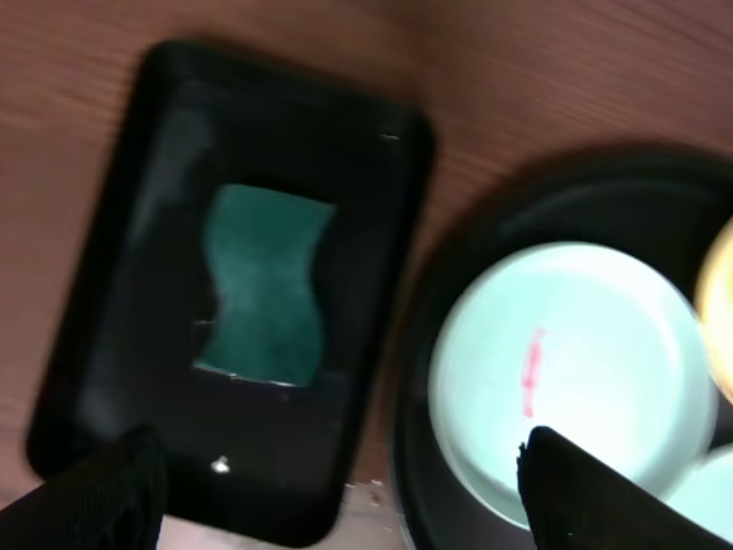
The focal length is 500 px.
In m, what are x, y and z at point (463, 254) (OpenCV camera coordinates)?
(0.064, -0.014, 0.333)

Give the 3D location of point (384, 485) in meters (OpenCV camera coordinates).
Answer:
(0.011, 0.141, 0.331)

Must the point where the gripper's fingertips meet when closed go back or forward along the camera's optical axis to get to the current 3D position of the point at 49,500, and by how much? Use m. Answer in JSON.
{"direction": "back", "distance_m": 0.033}

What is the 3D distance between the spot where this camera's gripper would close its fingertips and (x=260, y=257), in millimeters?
215

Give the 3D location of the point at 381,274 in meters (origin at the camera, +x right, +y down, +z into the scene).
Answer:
(0.009, 0.000, 0.335)

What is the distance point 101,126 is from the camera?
321 millimetres

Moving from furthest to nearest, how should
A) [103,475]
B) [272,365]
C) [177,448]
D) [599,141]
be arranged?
[599,141] > [177,448] > [272,365] > [103,475]

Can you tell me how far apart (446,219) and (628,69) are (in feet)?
0.563

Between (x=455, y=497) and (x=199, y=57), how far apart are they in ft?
1.072

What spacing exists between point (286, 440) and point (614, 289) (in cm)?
24.3

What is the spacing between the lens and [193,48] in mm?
290

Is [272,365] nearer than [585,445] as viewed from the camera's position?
Yes

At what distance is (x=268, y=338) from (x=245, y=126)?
14.3 centimetres

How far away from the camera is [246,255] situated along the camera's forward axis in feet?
0.974

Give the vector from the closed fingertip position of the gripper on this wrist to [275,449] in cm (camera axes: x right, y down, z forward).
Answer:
(-5.5, 8.2, 22.9)

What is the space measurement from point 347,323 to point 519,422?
0.134 m

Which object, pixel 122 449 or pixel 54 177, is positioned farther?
pixel 54 177

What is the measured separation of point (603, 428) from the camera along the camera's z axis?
342mm

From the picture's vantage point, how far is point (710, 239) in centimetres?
35.6

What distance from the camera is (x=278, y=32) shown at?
0.335m

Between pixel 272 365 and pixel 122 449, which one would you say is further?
pixel 272 365

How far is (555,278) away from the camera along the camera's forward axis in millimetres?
339

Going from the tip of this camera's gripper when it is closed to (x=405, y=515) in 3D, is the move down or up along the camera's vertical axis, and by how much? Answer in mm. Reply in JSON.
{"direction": "down", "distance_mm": 120}

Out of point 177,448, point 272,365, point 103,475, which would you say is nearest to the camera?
point 103,475

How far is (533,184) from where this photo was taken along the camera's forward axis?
0.336 meters

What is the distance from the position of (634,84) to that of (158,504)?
0.395 meters

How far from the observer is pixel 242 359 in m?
0.295
